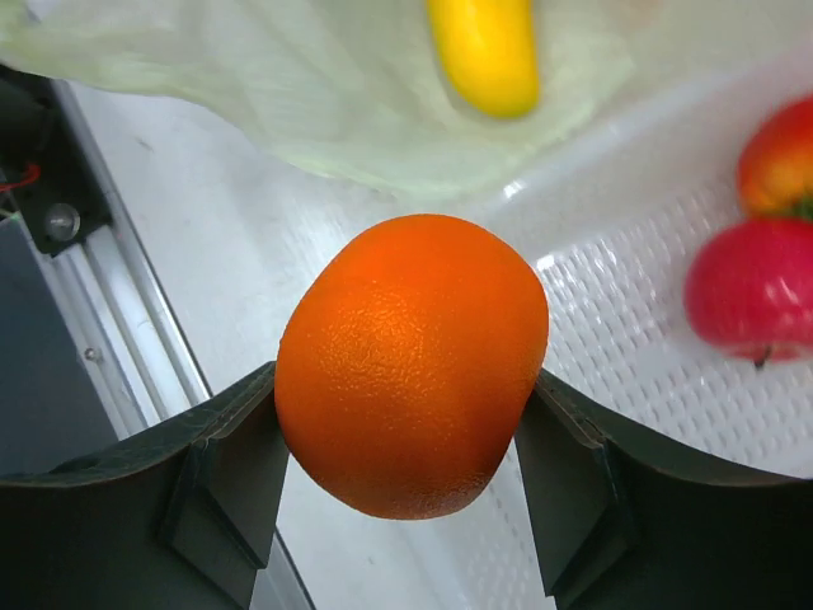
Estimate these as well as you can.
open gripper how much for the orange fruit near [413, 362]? 0.056 m
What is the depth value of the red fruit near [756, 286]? 0.239 m
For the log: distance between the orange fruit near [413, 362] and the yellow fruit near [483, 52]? 0.262 m
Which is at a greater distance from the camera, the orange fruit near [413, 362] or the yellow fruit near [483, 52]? the yellow fruit
